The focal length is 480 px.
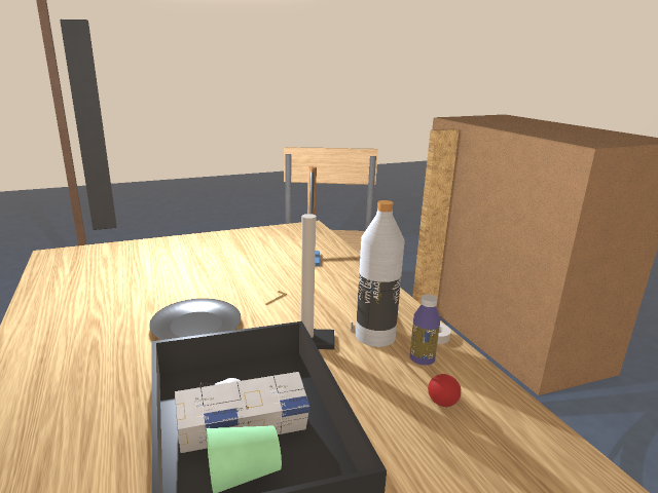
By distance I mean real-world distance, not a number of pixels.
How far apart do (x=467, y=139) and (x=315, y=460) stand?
68.53 inches

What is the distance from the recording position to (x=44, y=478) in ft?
2.252

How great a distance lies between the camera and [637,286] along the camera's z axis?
1.943 m

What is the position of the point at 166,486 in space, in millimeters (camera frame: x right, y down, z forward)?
(-236, 349, 685)

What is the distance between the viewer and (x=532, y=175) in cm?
185.7

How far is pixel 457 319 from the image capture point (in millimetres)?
2387

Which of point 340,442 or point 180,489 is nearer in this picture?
point 180,489

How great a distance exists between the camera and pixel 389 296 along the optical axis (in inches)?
39.95

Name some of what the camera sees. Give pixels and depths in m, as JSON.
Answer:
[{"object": "cup", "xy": [242, 455], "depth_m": 0.659}, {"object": "ball", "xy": [444, 390], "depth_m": 0.858}, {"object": "plate", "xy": [194, 318], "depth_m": 1.124}, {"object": "bottle", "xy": [425, 332], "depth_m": 0.974}]

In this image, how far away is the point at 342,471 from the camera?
731 mm

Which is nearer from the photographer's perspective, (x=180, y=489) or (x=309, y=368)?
(x=180, y=489)

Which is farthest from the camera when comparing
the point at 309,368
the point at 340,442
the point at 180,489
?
the point at 309,368

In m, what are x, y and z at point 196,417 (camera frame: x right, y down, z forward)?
(-0.201, 0.261, 0.724)

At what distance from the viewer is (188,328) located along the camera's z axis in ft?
3.559

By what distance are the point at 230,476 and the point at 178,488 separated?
9.7 centimetres

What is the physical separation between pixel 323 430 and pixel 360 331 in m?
0.294

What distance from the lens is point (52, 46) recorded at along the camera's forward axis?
221.1cm

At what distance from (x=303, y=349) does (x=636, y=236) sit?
1.459 metres
